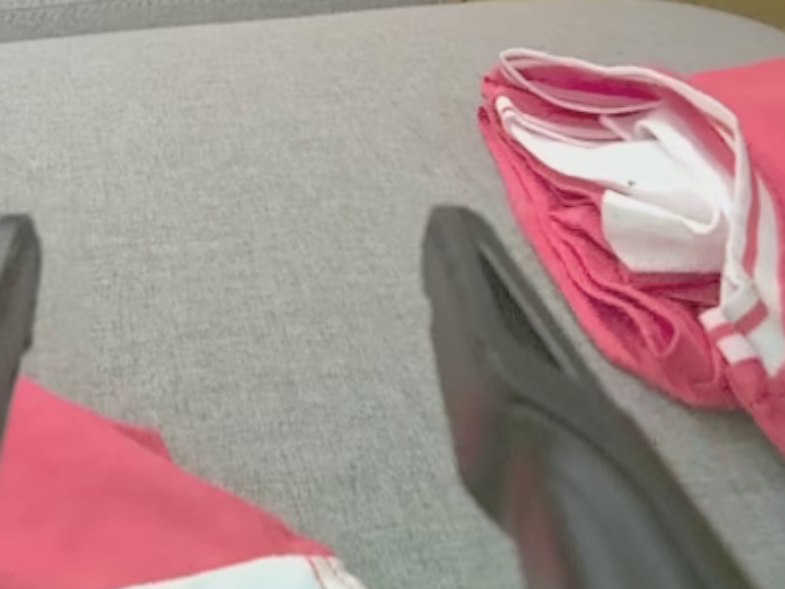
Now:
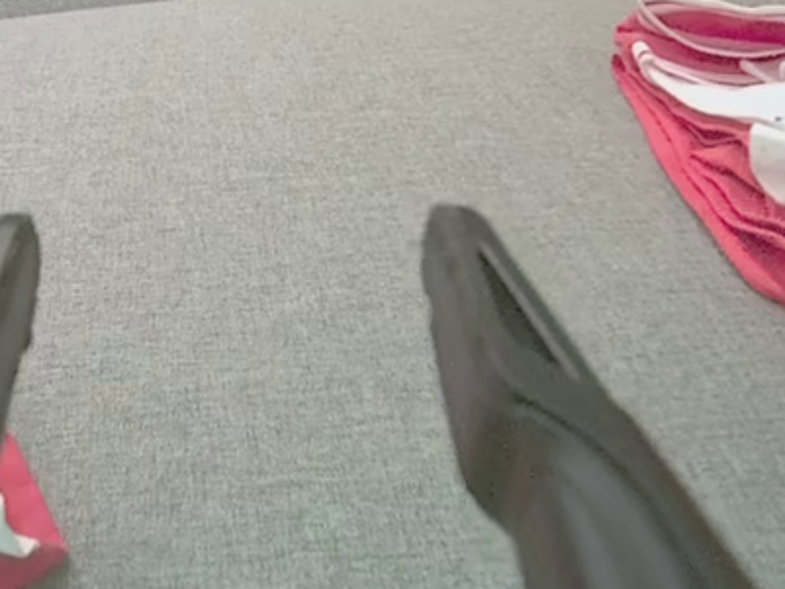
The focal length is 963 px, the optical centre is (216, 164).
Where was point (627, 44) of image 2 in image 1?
[492, 97]
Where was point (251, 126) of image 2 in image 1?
[114, 184]
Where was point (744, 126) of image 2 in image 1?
[598, 190]
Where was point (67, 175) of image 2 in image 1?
out of view
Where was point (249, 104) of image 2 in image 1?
[114, 160]
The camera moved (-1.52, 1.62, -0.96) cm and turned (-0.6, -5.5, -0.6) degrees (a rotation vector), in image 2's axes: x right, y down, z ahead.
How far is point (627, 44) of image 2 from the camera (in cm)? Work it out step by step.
Match in image 1: (492, 97)
Lens distortion: small
Corrected for the turn = (492, 97) rotated by (0.6, 5.5, 0.6) degrees = (596, 88)
Parallax in y = 88 − 44 = 44 px
Pixels from centre = 88 − 164 = -76 px
Depth = (focal length × move down − pixels from centre × move ahead) / parallax = (963 × 1.62 − (-76) × (-0.96)) / 44 = (1560.06 − 72.96) / 44 = 1487.1 / 44 = 33.8 cm
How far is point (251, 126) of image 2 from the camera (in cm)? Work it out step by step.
Match in image 1: (114, 184)
Lens distortion: small
Corrected for the turn = (114, 184) rotated by (0.6, 5.5, 0.6) degrees = (207, 173)
Parallax in y = 173 − 126 = 47 px
Pixels from centre = 173 − 164 = 9 px
Depth = (focal length × move down − pixels from centre × move ahead) / parallax = (963 × 1.62 − 9 × (-0.96)) / 47 = (1560.06 − (-8.64)) / 47 = 1568.7 / 47 = 33.4 cm
